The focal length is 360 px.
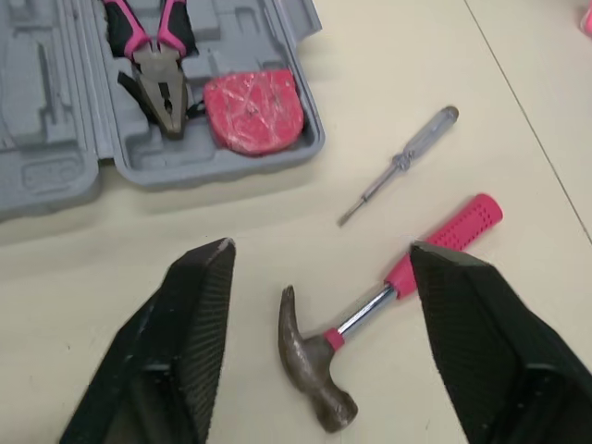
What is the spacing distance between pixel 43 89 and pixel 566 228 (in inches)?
14.01

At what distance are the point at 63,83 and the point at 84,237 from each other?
87mm

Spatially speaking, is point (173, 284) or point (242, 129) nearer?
point (173, 284)

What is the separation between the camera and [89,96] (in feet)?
0.648

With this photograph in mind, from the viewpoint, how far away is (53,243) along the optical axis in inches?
7.45

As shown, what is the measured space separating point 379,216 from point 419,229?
0.029m

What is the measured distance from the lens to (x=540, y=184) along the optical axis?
0.274 meters

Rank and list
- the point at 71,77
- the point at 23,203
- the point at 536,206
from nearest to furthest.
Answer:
the point at 23,203
the point at 71,77
the point at 536,206

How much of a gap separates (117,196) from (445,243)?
199 millimetres

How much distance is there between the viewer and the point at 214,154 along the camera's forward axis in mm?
219

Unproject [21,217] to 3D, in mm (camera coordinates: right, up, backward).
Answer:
(-145, 3, -190)

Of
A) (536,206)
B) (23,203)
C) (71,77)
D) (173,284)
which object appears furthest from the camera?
(536,206)

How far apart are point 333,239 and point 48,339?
161 mm

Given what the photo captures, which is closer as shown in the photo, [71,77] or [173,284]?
[173,284]

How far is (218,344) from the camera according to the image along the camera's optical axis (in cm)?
8.2

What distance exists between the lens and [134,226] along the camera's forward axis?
201 millimetres

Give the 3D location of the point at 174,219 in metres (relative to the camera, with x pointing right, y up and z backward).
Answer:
(-0.069, 0.002, -0.207)

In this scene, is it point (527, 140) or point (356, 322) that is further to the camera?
point (527, 140)

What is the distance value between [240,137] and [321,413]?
0.155 meters

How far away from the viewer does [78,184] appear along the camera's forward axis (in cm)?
18.0

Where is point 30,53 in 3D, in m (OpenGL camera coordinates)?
(-0.148, 0.095, -0.200)

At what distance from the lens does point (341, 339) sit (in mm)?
200

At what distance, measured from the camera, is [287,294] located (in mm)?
198
